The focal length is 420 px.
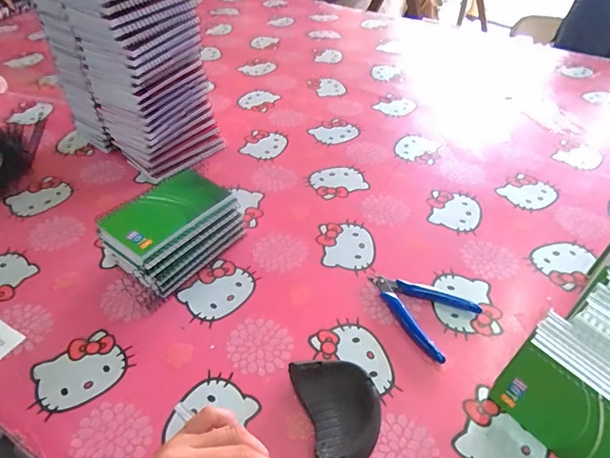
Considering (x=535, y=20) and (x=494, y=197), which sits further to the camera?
(x=535, y=20)

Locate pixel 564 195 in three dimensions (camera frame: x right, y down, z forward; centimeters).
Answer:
(37.5, -4.8, 59.8)

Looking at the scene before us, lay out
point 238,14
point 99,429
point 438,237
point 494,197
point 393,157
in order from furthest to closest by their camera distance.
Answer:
point 238,14, point 393,157, point 494,197, point 438,237, point 99,429

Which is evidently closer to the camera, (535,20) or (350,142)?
(350,142)

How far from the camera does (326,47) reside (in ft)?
3.342

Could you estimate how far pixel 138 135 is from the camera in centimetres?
59.1

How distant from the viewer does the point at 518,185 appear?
615mm

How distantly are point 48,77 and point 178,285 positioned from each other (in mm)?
653

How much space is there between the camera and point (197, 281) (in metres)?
0.488

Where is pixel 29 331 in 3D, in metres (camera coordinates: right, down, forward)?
(-0.286, 0.107, 0.442)

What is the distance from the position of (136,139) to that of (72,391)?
1.132 ft

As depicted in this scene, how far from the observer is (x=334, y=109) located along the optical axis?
31.23 inches

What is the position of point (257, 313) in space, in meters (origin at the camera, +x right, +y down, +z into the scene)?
(-0.051, 0.093, 0.457)

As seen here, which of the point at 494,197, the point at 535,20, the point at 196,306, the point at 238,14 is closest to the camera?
the point at 196,306

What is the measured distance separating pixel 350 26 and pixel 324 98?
1.467ft

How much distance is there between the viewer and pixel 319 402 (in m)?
0.371

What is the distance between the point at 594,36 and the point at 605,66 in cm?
60.2

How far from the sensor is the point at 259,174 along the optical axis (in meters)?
0.640

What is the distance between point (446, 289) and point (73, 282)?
0.434 metres

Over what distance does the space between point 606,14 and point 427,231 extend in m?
1.377

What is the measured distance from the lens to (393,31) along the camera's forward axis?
1.107 metres

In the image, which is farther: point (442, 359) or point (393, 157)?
point (393, 157)

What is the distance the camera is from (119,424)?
372 millimetres
